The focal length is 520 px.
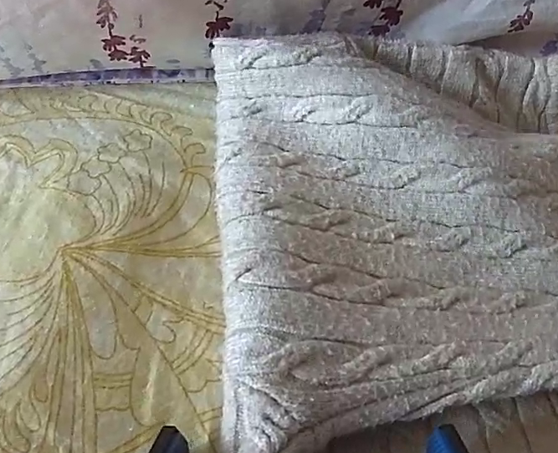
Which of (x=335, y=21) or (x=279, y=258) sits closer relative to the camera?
(x=279, y=258)

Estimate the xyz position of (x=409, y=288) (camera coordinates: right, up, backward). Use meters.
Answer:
(0.034, -0.016, -0.129)

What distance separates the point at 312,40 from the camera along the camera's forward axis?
17.5 cm

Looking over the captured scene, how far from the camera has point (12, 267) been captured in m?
0.139

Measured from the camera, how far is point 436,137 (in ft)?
0.502

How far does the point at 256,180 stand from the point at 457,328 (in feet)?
0.221

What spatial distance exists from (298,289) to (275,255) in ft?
0.036

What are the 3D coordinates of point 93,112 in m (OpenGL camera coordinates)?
(-0.071, 0.046, -0.188)

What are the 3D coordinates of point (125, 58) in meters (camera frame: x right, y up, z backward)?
(-0.058, 0.066, -0.185)

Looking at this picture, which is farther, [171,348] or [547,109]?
[547,109]

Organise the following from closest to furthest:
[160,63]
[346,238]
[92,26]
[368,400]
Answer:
[368,400], [346,238], [92,26], [160,63]

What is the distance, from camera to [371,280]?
0.129 meters

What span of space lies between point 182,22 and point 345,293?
4.36 inches

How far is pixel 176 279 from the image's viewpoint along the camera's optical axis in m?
0.145

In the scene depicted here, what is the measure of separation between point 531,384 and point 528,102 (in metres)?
0.120

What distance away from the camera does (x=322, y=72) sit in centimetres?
16.4

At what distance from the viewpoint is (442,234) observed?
0.139 metres

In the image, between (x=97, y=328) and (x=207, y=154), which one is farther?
(x=207, y=154)

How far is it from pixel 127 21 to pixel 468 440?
0.551 ft

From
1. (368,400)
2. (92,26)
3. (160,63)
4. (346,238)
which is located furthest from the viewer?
(160,63)

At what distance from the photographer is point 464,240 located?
0.139m

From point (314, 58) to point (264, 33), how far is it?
0.026 m

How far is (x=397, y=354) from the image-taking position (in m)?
0.117
